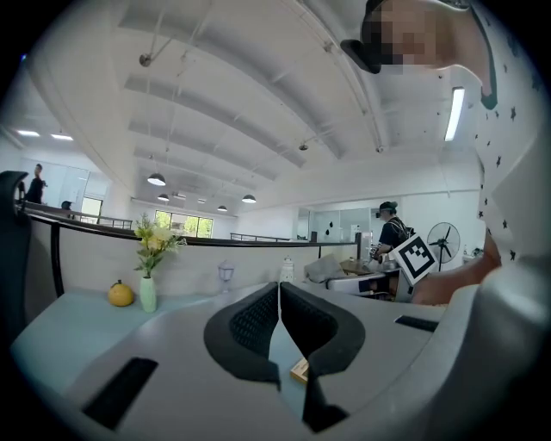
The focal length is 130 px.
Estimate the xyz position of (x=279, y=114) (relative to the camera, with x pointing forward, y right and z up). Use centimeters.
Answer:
(245.0, 6.8, 232.3)

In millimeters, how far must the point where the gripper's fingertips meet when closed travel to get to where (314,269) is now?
153

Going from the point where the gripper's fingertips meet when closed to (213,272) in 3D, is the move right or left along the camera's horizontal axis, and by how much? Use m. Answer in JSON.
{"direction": "left", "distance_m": 0.320}

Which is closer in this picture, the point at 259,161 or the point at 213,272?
the point at 213,272

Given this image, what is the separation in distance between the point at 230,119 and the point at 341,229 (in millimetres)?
5139

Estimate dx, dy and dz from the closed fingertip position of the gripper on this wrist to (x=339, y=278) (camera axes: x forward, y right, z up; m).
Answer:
(0.095, 0.104, -0.054)

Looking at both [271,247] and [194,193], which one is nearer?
[271,247]

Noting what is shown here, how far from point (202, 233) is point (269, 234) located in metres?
2.80

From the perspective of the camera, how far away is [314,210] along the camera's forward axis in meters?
5.38

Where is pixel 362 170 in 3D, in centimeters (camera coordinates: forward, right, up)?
(310.6, 240.2, 133.4)

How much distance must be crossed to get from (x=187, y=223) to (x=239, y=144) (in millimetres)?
3721

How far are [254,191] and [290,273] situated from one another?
607.1 cm

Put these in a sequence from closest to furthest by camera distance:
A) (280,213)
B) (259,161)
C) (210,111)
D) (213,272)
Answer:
(213,272)
(210,111)
(259,161)
(280,213)

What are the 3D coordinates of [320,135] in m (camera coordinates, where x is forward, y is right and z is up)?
(2.690, 1.049, 1.952)

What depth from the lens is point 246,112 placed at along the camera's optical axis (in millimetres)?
2456

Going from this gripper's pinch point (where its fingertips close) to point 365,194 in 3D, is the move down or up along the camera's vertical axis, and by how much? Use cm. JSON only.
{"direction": "up", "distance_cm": 68.3}

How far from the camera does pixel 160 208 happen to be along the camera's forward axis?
14.709 feet

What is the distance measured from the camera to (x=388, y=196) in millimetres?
2581

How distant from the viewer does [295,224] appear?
4773 millimetres

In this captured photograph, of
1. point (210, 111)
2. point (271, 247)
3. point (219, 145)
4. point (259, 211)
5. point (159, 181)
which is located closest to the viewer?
point (271, 247)

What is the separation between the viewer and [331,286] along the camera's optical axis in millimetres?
201

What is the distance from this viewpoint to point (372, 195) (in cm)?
288.0

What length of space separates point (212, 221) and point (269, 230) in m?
2.56

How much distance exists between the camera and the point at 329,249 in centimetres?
143.7

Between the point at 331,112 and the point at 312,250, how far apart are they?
112.67 inches

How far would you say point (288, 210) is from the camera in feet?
16.25
